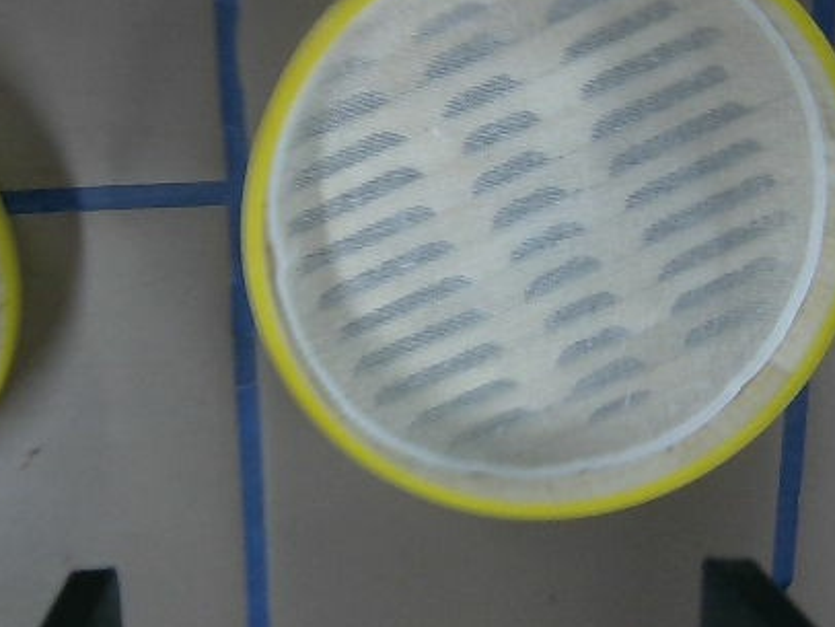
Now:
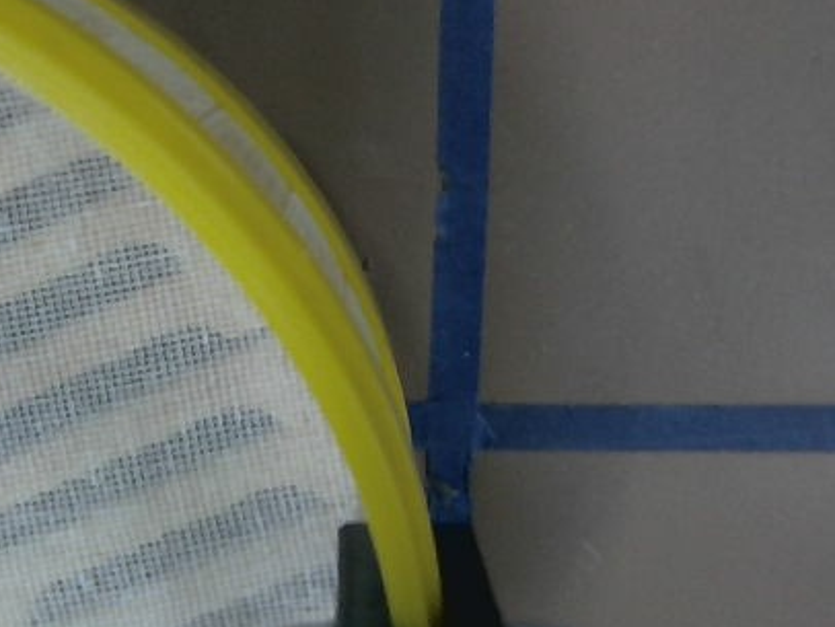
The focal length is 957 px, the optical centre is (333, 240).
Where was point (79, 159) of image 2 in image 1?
[704, 29]
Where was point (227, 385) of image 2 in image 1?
[757, 125]
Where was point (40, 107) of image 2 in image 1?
[691, 8]
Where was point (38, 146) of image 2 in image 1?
[687, 25]
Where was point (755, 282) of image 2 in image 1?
out of view
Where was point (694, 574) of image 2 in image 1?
out of view
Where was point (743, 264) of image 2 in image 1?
out of view
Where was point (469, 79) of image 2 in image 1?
out of view
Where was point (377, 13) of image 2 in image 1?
out of view
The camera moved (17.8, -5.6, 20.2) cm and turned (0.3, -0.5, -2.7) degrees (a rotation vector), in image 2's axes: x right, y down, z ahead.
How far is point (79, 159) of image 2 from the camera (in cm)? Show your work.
Same point in image 1: (704, 29)
Lens distortion: small
Corrected for the turn = (704, 29) rotated by (-0.3, 0.5, 2.7) degrees = (723, 51)
Parallax in x = 723 - 79 = 644 px
Pixels from centre = 723 - 333 = 390 px
Depth = (focal length * move right - pixels from centre * move ahead) / parallax = (957 * 17.8 - 390 * 20.2) / 644 = (17034.6 - 7878) / 644 = 9156.6 / 644 = 14.2 cm
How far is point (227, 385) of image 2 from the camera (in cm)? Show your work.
Same point in image 1: (757, 125)
Lens distortion: small
Corrected for the turn = (757, 125) rotated by (-0.3, 0.5, 2.7) degrees = (772, 150)
Parallax in x = 772 - 227 = 545 px
Pixels from centre = 772 - 333 = 439 px
Depth = (focal length * move right - pixels from centre * move ahead) / parallax = (957 * 17.8 - 439 * 20.2) / 545 = (17034.6 - 8867.8) / 545 = 8166.8 / 545 = 15.0 cm
